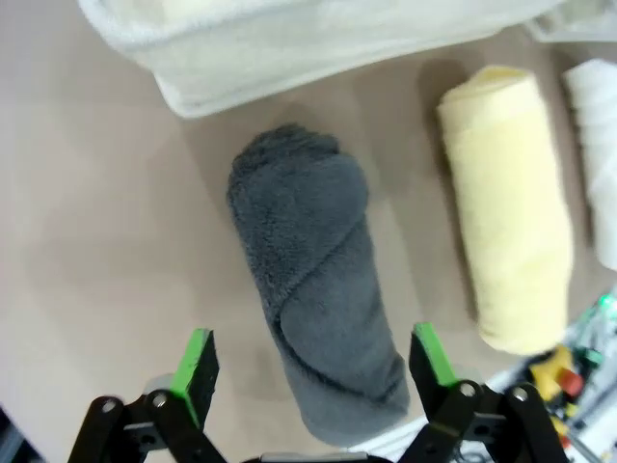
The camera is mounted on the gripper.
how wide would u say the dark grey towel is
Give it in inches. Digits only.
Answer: 2.6
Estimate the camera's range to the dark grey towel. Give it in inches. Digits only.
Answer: 6.9
